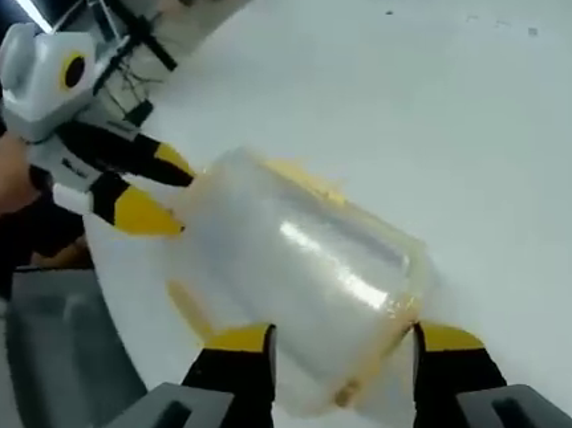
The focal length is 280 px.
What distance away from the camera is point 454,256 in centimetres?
16.6

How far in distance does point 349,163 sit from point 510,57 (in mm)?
223

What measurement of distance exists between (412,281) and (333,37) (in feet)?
1.133

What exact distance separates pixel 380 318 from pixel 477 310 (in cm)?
6.6

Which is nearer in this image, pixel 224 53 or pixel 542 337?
pixel 542 337

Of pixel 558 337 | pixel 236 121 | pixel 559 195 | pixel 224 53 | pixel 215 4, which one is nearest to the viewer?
pixel 558 337

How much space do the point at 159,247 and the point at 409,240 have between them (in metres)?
0.282

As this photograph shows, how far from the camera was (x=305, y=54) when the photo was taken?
34.9cm

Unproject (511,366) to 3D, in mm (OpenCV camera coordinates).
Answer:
(136, 104, 116)

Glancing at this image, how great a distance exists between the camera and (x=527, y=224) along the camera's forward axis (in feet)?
0.472

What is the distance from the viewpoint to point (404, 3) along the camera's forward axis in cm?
31.6

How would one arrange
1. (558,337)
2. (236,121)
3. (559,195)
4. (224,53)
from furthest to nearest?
(224,53) > (236,121) > (559,195) > (558,337)

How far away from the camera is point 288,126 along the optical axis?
29.6cm

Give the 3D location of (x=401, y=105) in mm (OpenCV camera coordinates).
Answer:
(108, -104, 237)

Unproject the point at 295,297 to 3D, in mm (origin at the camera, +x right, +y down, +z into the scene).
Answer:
(6, 64, 209)

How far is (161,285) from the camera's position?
0.296 metres

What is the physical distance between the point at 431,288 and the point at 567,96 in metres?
0.236

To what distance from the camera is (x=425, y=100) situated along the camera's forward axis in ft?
0.743

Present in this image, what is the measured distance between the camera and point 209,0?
12.359 ft

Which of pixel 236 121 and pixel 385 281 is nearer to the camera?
pixel 385 281

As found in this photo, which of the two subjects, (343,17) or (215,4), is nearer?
(343,17)

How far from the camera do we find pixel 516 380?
0.110 metres

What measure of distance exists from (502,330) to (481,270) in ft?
0.149
